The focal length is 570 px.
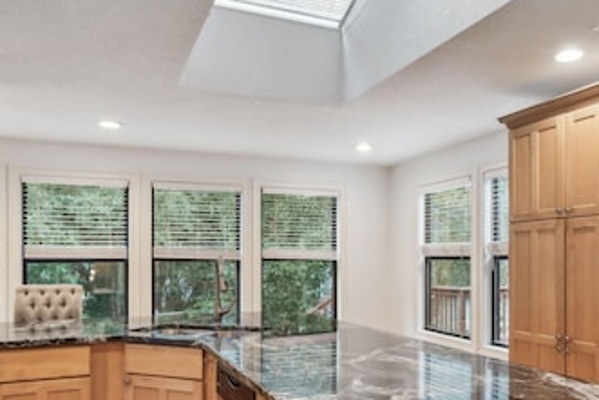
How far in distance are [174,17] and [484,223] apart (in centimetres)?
309

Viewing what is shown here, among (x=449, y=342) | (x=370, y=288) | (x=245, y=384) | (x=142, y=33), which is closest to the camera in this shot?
(x=245, y=384)

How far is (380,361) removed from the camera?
229 cm

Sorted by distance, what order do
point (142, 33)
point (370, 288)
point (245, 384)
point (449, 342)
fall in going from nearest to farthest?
point (245, 384)
point (142, 33)
point (449, 342)
point (370, 288)

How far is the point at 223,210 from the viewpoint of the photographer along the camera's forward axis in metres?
5.57

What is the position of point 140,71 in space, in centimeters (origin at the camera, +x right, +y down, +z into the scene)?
(-85, -68, 322)

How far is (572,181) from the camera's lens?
3.08 metres

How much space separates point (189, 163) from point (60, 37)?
2.72 metres

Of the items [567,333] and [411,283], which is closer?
[567,333]

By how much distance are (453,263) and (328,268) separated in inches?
53.4

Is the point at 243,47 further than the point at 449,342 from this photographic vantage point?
No

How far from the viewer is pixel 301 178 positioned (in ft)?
19.1

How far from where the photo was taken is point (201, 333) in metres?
3.20

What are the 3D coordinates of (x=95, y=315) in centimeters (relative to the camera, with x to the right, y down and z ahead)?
(-181, 105, 509)

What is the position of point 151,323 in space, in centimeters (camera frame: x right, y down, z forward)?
(-98, 83, 377)

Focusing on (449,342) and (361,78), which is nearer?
(361,78)

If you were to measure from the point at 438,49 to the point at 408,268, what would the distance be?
3313 millimetres

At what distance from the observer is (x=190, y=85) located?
3.45 metres

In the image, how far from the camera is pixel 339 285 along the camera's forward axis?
5.84 meters

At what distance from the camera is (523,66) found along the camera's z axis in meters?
2.93

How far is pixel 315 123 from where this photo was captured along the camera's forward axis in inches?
168

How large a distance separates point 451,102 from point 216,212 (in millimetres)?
2721

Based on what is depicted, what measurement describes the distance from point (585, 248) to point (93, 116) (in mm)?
3365
